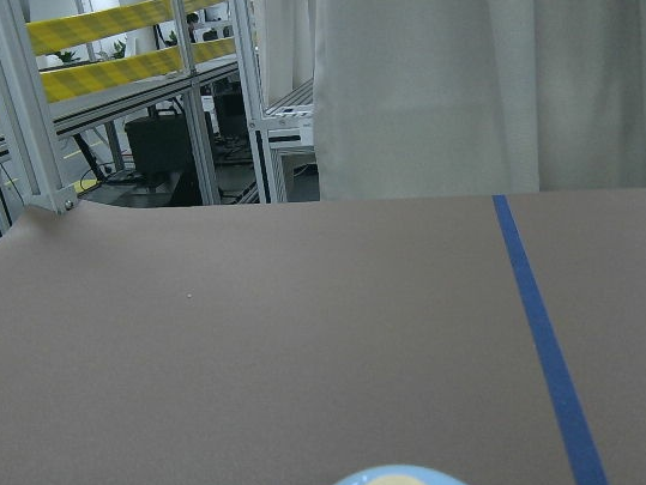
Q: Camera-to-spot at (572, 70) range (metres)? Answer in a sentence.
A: The estimated depth of the spot at (572, 70) from the camera is 0.919 m.
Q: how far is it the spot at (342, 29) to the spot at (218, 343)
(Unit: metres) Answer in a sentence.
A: The straight-line distance between the spot at (342, 29) and the spot at (218, 343) is 0.785 m.
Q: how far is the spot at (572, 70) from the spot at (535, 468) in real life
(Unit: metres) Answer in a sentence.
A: In the real scene, the spot at (535, 468) and the spot at (572, 70) are separated by 0.876 m, point to point.
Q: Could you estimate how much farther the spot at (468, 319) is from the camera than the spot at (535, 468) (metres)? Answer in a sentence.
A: How much farther the spot at (468, 319) is than the spot at (535, 468) from the camera: 0.095 m.
